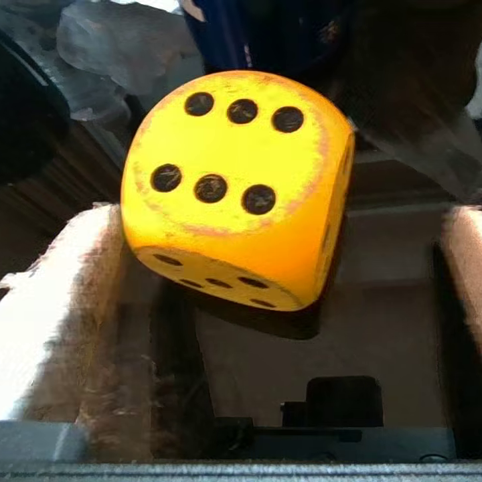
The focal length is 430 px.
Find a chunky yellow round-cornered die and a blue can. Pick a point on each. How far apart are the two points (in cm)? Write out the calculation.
Chunky yellow round-cornered die: at (240, 156), depth ≈ 10.2 cm
Blue can: at (270, 35), depth ≈ 15.2 cm
Offset across the image ≈ 5.4 cm
Depth offset = 15.2 − 10.2 = 5.0 cm
Distance = √(offset across the image² + depth offset²) = √(5.4² + 5.0²) = 7.4 cm
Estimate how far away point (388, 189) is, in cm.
14.5
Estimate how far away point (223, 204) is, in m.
0.10
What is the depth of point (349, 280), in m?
0.14
